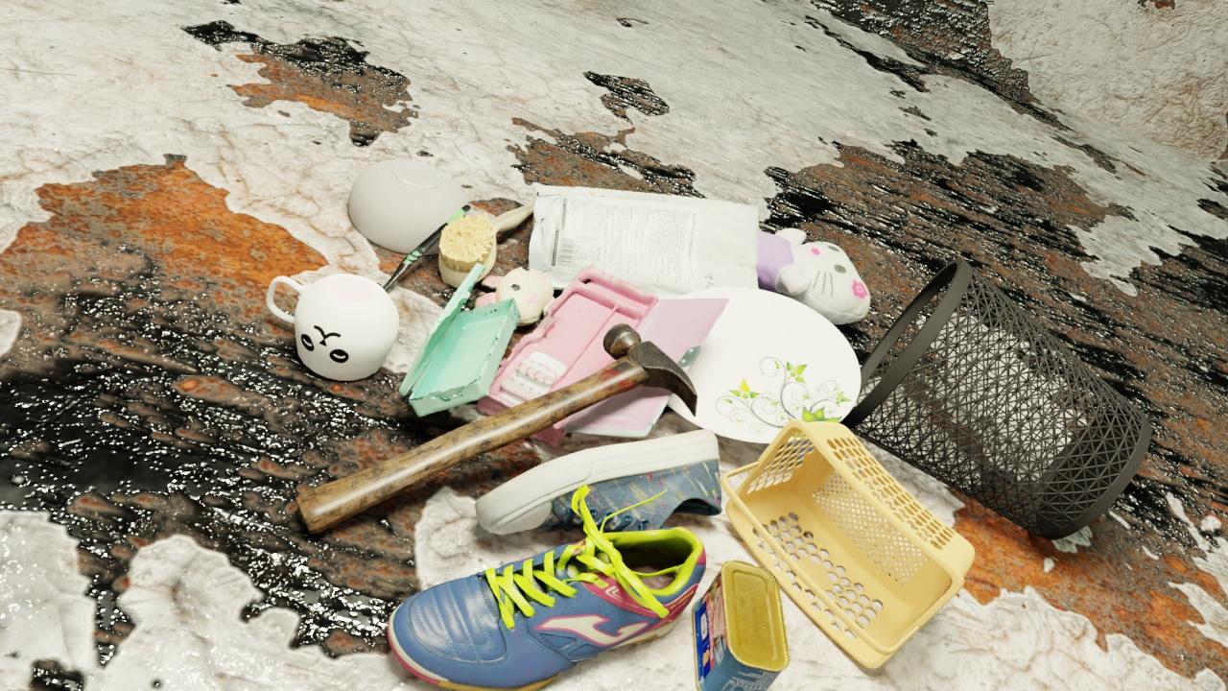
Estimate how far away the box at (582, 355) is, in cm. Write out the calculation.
Edges: (478, 408), (726, 301)
Real size across the line of sight ≈ 26.4 cm
Size in pixels = √((726 - 478)² + (408 - 301)²) = 270 px
Focal length ≈ 880 px
Distance = focal length · real size / size in pixels = 880 · 26.4 / 270 = 86.0 cm
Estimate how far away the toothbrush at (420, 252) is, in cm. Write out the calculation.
Edges: (383, 286), (471, 209)
Real size across the line of sight ≈ 12.3 cm
Size in pixels = √((471 - 383)² + (286 - 209)²) = 117 px
Distance = focal length · real size / size in pixels = 880 · 12.3 / 117 = 92.5 cm
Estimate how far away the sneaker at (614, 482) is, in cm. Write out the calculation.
Edges: (476, 513), (718, 472)
Real size across the line of sight ≈ 20.4 cm
Size in pixels = √((718 - 476)² + (513 - 472)²) = 245 px
Distance = focal length · real size / size in pixels = 880 · 20.4 / 245 = 73.3 cm
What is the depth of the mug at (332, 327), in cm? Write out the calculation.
Edges: (269, 310), (397, 310)
Real size across the line of sight ≈ 11.5 cm
Size in pixels = 397 - 269 = 128 px
Distance = focal length · real size / size in pixels = 880 · 11.5 / 128 = 79.1 cm
